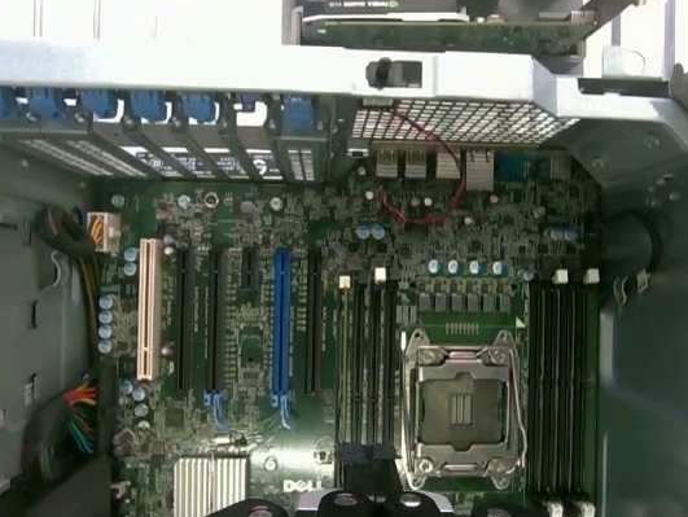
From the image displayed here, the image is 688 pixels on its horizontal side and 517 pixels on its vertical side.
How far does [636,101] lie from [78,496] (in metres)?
0.319

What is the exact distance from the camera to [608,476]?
12.70 inches

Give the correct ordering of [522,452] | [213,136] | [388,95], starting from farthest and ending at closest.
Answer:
[522,452] → [213,136] → [388,95]

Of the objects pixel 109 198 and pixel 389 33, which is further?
pixel 109 198

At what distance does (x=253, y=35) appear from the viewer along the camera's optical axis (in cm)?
34.4

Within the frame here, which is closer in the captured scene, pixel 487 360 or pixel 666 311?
pixel 666 311

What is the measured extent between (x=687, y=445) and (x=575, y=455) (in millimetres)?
85

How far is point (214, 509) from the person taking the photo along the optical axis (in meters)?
0.312

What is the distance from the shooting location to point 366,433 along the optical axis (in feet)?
1.062

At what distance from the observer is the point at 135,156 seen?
0.866 ft

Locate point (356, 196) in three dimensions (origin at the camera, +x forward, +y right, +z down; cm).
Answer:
(33.2, 0.8, -4.0)

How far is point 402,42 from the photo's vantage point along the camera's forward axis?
0.291 m

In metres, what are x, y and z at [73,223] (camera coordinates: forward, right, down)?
(0.282, -0.151, -0.019)

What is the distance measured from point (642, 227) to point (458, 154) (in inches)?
4.44

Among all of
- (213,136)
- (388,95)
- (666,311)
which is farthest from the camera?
(666,311)

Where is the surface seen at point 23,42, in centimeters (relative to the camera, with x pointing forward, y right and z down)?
(17.5, -11.0, -7.5)

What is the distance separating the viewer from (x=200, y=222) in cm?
32.7

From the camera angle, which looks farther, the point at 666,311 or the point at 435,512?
the point at 666,311

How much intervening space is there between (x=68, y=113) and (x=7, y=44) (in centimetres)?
4.2

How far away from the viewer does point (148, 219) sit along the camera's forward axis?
1.068ft

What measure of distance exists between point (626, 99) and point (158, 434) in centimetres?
31.2

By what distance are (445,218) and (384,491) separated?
24.5cm

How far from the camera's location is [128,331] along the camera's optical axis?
32.2 centimetres
